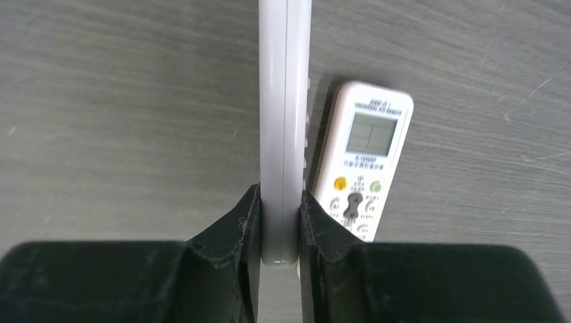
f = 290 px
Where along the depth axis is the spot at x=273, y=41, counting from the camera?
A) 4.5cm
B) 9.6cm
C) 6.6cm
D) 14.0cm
B
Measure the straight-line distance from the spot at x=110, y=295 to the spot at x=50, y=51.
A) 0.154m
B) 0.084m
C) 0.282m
A
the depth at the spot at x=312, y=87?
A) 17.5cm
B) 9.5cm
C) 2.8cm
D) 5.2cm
A
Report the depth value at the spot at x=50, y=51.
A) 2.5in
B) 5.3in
B
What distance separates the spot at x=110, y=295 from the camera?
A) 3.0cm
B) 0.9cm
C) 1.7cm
A
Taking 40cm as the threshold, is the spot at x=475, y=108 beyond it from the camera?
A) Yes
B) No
B
